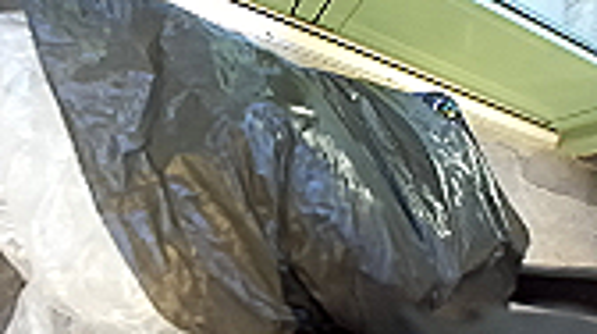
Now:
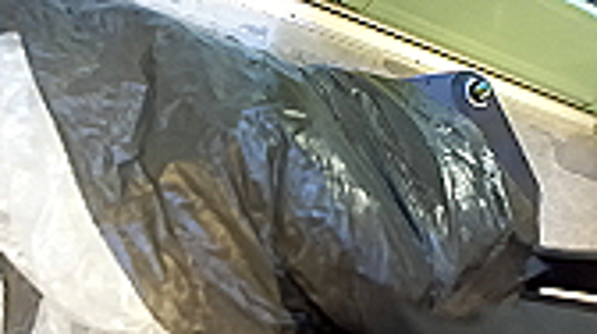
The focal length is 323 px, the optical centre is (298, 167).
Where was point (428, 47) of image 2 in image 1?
[403, 68]
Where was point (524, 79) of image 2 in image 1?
[488, 97]
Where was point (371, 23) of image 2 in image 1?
[349, 43]
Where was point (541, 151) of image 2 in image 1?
[508, 165]
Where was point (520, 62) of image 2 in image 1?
[487, 82]
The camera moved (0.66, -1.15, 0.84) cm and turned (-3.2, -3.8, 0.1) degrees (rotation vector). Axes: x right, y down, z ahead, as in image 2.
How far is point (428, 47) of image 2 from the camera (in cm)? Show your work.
Match in image 1: (403, 68)
Lens distortion: small
Without the rotation = (403, 68) rotated by (3.2, 3.8, -0.1) degrees = (429, 45)
Shift in y = 45 - 47 = -2 px, too small to triangulate
Depth by eye: about 92.1 cm
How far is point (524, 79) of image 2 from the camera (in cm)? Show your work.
Match in image 1: (488, 97)
Lens distortion: small
Without the rotation = (488, 97) rotated by (3.2, 3.8, -0.1) degrees = (521, 74)
Shift in y = 74 - 79 = -5 px, too small to triangulate
Depth by eye: about 95.9 cm
